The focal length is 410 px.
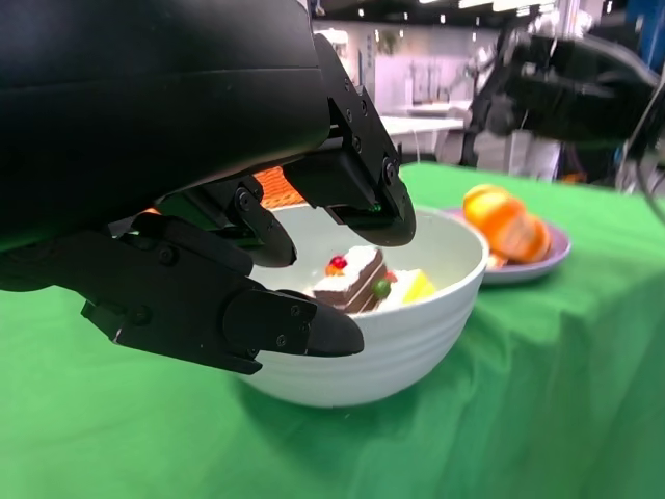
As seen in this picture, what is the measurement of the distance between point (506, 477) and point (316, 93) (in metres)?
0.257

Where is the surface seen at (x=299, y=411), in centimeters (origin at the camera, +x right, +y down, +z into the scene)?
(-2.5, 10.3, 26.1)

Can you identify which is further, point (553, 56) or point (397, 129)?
point (397, 129)

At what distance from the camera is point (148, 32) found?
6.5cm

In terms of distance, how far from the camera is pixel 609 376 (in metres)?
0.313

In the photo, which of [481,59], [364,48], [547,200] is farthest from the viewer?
[364,48]

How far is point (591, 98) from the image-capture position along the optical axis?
1.174 ft

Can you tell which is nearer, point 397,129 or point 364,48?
point 397,129

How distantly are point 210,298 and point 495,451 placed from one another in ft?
0.766

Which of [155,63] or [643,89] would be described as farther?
[643,89]

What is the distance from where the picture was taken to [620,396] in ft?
0.997

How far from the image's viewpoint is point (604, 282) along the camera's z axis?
39.5 cm

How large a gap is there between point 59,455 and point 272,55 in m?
0.268

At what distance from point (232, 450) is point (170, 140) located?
0.215 metres

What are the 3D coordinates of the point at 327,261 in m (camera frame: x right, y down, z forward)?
(-0.010, 0.010, 0.369)

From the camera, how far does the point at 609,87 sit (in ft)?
1.176

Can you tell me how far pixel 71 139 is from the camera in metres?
0.061

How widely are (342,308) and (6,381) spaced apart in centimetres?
26.1

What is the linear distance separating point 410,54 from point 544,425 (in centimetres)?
612.8

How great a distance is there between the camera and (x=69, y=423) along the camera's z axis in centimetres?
25.8

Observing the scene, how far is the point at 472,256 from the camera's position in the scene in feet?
0.910

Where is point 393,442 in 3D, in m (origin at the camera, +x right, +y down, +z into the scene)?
(0.032, 0.112, 0.236)

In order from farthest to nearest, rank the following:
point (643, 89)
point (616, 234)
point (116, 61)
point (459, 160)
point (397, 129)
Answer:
point (459, 160)
point (397, 129)
point (616, 234)
point (643, 89)
point (116, 61)
